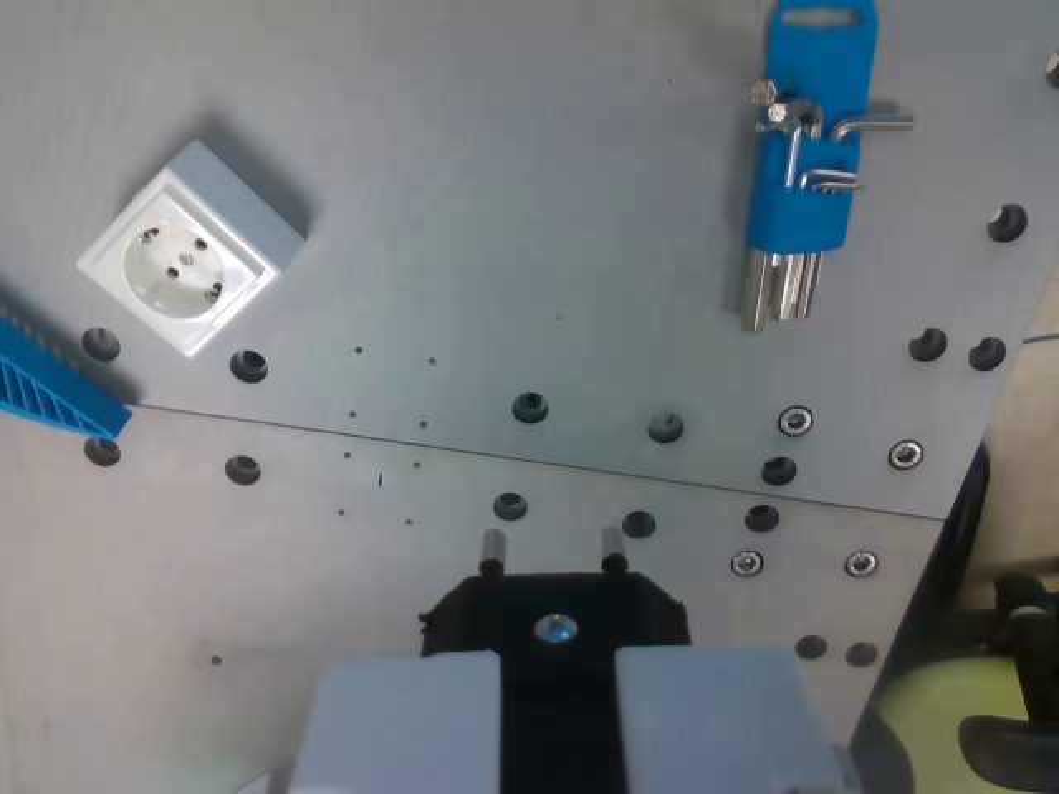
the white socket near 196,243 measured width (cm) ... 7
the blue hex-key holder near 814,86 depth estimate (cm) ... 43
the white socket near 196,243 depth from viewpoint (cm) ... 43
